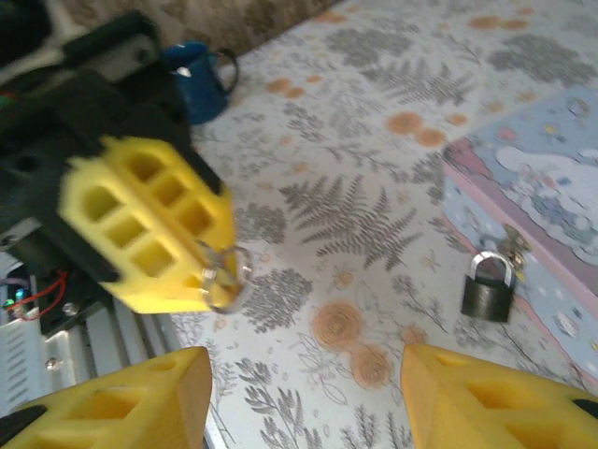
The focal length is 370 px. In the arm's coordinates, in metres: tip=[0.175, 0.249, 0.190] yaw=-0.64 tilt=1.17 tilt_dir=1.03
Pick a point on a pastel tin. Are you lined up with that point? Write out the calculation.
Pastel tin: pixel (551, 179)
Going straight down, the gripper lands: below the image
Offset right in the image ~ 0.142 m
Offset up in the image ~ 0.139 m
Image right, in the arm's axes = (cos(yaw), sin(yaw)) = (cos(-0.64), sin(-0.64)) = (0.802, -0.597)
Image up, in the arm's axes = (-sin(yaw), cos(yaw)) = (0.597, 0.802)
Move = offset right * image right + offset up * image up = 0.142 * (0.802, -0.597) + 0.139 * (0.597, 0.802) = (0.197, 0.027) m
Goal = tip + move = (0.175, 0.249) + (0.197, 0.027) = (0.372, 0.276) m
Distance to move = sqrt(0.197**2 + 0.027**2) = 0.199 m
Lined up (within 0.02 m)? 0.199 >= 0.02, so no
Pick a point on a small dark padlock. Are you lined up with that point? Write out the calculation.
Small dark padlock: pixel (488, 294)
Going straight down, the gripper lands: below the image
Offset right in the image ~ 0.093 m
Offset up in the image ~ 0.091 m
Image right, in the arm's axes = (cos(yaw), sin(yaw)) = (cos(-0.64), sin(-0.64)) = (0.802, -0.597)
Image up, in the arm's axes = (-sin(yaw), cos(yaw)) = (0.597, 0.802)
Move = offset right * image right + offset up * image up = 0.093 * (0.802, -0.597) + 0.091 * (0.597, 0.802) = (0.129, 0.017) m
Goal = tip + move = (0.175, 0.249) + (0.129, 0.017) = (0.304, 0.266) m
Distance to move = sqrt(0.129**2 + 0.017**2) = 0.130 m
Lined up (within 0.02 m)? 0.130 >= 0.02, so no
